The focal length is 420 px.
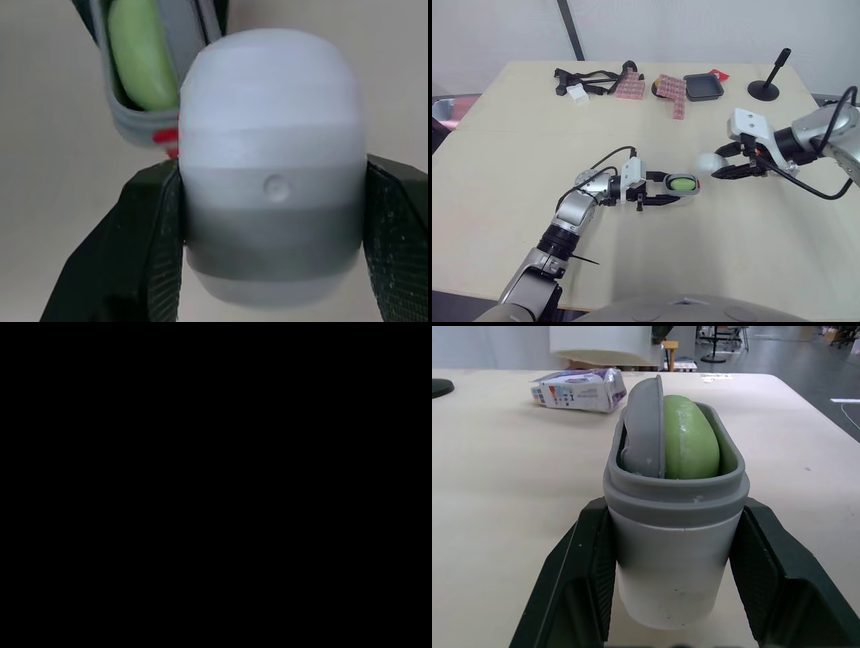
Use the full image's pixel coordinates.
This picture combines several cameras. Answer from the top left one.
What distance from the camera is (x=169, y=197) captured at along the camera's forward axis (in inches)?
3.11

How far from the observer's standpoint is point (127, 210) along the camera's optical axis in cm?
7.2

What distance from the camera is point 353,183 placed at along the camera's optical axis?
8.3cm

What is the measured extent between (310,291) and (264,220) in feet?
0.06

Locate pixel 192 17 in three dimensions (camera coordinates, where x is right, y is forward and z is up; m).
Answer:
(-0.006, 0.124, 0.043)

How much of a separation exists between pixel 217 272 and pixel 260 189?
2.1cm

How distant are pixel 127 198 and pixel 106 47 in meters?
0.07

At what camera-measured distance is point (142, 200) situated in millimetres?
74

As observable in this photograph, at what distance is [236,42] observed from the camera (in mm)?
90

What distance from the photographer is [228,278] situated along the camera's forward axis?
8.7cm

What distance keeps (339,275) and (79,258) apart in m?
0.05

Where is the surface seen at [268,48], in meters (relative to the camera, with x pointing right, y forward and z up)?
(0.011, 0.087, 0.024)

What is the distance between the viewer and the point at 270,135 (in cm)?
7.9

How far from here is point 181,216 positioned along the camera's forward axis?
0.09 metres
